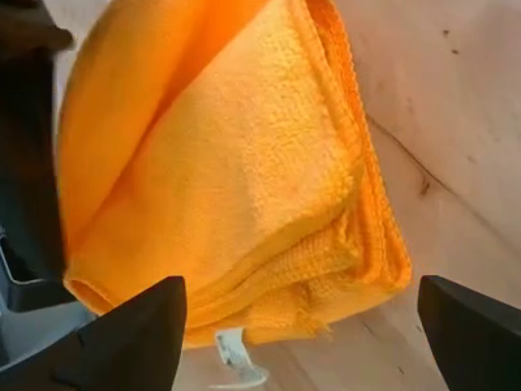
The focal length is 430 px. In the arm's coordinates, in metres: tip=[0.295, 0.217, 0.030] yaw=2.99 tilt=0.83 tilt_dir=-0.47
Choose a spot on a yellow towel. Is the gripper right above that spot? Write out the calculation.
Yellow towel: pixel (222, 192)
Spot straight below the gripper: (358, 282)
Error right in the picture ≈ -0.041 m
Error up in the picture ≈ 0.025 m
Picture right, in the arm's axes = (cos(yaw), sin(yaw)) = (cos(2.99), sin(2.99)) = (-0.989, 0.151)
Picture up, in the arm's axes = (-sin(yaw), cos(yaw)) = (-0.151, -0.989)
Move = error right × picture right + error up × picture up = -0.041 × (-0.989, 0.151) + 0.025 × (-0.151, -0.989) = (0.037, -0.031) m
Target = tip + move = (0.295, 0.217) + (0.037, -0.031) = (0.332, 0.186) m
Length of the move = √(0.037² + (-0.031)²) = 0.048 m
Lined up (within 0.02 m)? 0.048 ≥ 0.02, so no
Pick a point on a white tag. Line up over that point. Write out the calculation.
White tag: pixel (252, 373)
Spot straight below the gripper: (358, 282)
Error right in the picture ≈ -0.067 m
Error up in the picture ≈ -0.058 m
Picture right, in the arm's axes = (cos(yaw), sin(yaw)) = (cos(2.99), sin(2.99)) = (-0.989, 0.151)
Picture up, in the arm's axes = (-sin(yaw), cos(yaw)) = (-0.151, -0.989)
Move = error right × picture right + error up × picture up = -0.067 × (-0.989, 0.151) + (-0.058) × (-0.151, -0.989) = (0.075, 0.047) m
Target = tip + move = (0.295, 0.217) + (0.075, 0.047) = (0.370, 0.264) m
Length of the move = √(0.075² + 0.047²) = 0.089 m
Lined up already (within 0.02 m)? 0.089 ≥ 0.02, so no
